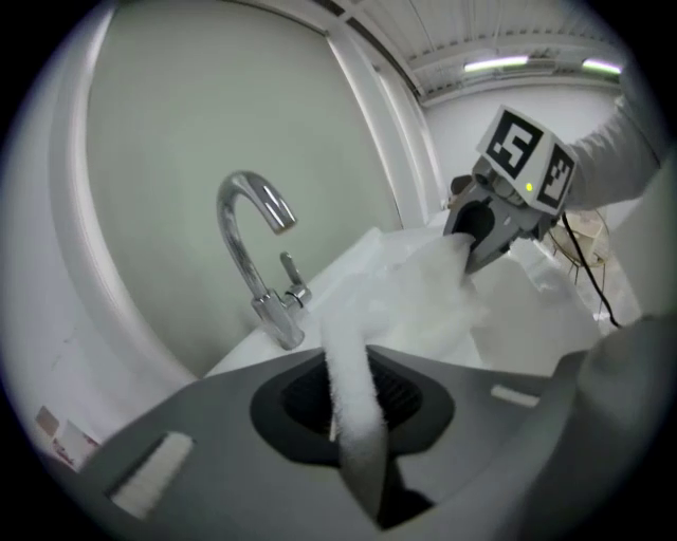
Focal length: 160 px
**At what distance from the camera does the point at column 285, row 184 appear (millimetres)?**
Roughly 491 millimetres.

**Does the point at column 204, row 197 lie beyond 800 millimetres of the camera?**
No.

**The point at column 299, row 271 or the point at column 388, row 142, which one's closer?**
The point at column 299, row 271.

